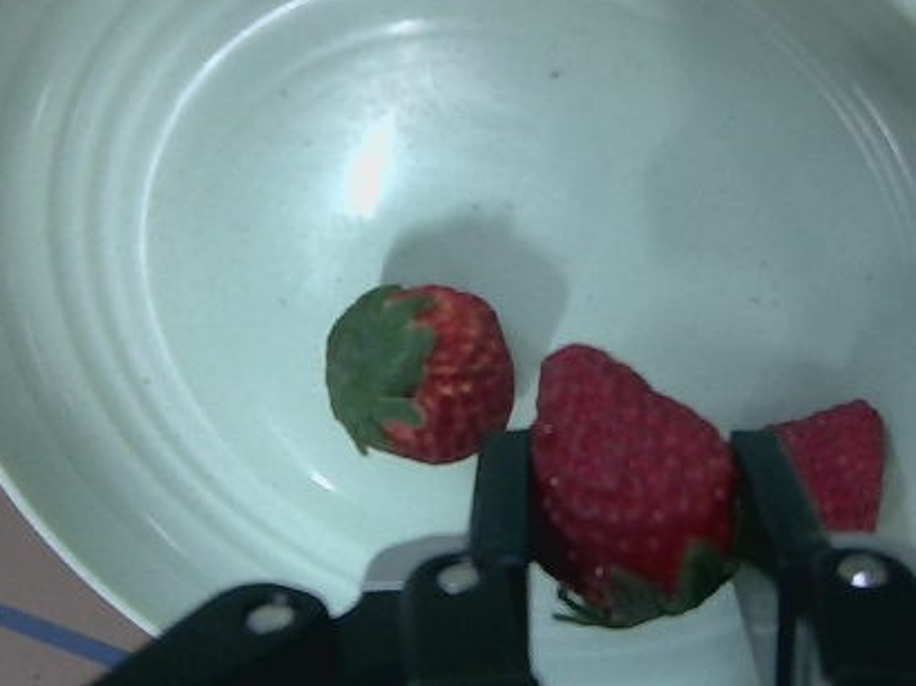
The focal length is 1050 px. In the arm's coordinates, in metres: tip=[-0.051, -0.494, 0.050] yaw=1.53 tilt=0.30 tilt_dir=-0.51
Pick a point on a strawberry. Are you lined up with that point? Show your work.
Strawberry: at (418, 358)
Where the gripper would land: (633, 492)
Gap right in the image ≈ -0.037 m
Gap up in the image ≈ 0.013 m
Image right, in the arm's axes = (cos(yaw), sin(yaw)) = (cos(1.53), sin(1.53)) = (0.041, 0.999)
Image up, in the arm's axes = (-sin(yaw), cos(yaw)) = (-0.999, 0.041)
Move = gap right × image right + gap up × image up = -0.037 × (0.041, 0.999) + 0.013 × (-0.999, 0.041) = (-0.015, -0.036) m
Goal = tip + move = (-0.051, -0.494) + (-0.015, -0.036) = (-0.066, -0.530) m
Length of the move = √((-0.015)² + (-0.036)²) = 0.039 m
Lined up (within 0.02 m)? 0.039 ≥ 0.02, so no
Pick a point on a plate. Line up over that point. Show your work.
Plate: at (499, 41)
Where the gripper would land: (633, 492)
Gap right in the image ≈ -0.025 m
Gap up in the image ≈ 0.059 m
Image right, in the arm's axes = (cos(yaw), sin(yaw)) = (cos(1.53), sin(1.53)) = (0.041, 0.999)
Image up, in the arm's axes = (-sin(yaw), cos(yaw)) = (-0.999, 0.041)
Move = gap right × image right + gap up × image up = -0.025 × (0.041, 0.999) + 0.059 × (-0.999, 0.041) = (-0.060, -0.023) m
Goal = tip + move = (-0.051, -0.494) + (-0.060, -0.023) = (-0.111, -0.517) m
Length of the move = √((-0.060)² + (-0.023)²) = 0.064 m
Lined up already (within 0.02 m)? 0.064 ≥ 0.02, so no
